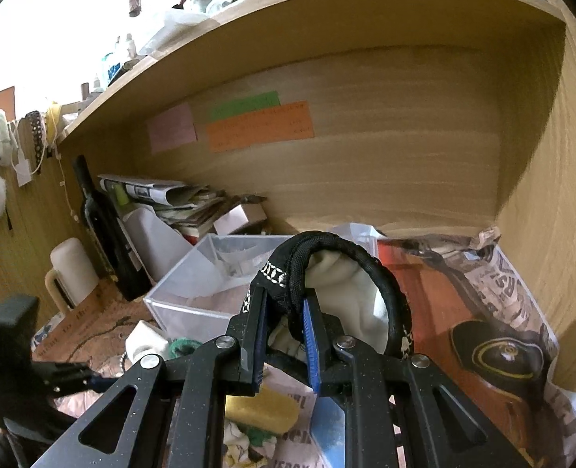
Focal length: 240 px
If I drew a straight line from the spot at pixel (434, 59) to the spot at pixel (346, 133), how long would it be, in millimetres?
roughly 194 mm
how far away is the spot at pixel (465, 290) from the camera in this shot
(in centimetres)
roughly 26.6 cm
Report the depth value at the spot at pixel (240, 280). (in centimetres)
roughly 38.5 cm
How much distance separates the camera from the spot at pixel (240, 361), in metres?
roughly 0.071 m
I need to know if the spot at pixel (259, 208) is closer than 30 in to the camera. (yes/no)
yes
